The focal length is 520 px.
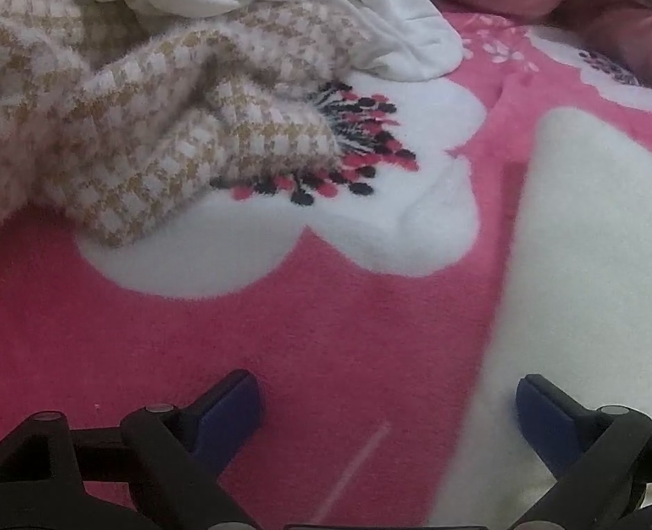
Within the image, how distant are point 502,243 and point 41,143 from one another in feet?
0.640

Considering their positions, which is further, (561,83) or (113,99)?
(561,83)

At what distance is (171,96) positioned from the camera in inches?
8.08

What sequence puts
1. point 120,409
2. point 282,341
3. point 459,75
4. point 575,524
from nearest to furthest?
point 575,524 < point 120,409 < point 282,341 < point 459,75

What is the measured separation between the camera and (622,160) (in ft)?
0.698

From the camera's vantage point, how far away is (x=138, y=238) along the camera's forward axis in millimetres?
200

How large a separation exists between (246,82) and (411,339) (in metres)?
0.136

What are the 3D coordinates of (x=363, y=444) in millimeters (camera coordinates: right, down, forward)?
(10, 53, 150)

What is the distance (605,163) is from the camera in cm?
21.2

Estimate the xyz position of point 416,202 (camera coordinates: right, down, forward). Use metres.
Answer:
(0.041, -0.029, 0.240)

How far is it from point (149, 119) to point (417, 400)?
5.92 inches

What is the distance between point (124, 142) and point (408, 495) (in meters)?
0.166

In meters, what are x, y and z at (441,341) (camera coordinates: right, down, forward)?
(0.040, 0.027, 0.183)

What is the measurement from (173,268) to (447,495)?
12.3 centimetres

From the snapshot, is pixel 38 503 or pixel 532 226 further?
pixel 532 226

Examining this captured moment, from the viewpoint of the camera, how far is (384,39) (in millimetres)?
309

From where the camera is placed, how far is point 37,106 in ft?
0.512

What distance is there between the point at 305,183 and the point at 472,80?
176 millimetres

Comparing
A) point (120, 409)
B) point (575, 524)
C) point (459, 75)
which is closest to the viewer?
point (575, 524)

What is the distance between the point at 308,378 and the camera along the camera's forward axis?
0.165 metres

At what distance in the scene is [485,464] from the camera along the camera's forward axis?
14.4 centimetres

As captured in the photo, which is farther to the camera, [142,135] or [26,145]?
[142,135]

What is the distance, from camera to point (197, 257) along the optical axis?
19.8 centimetres
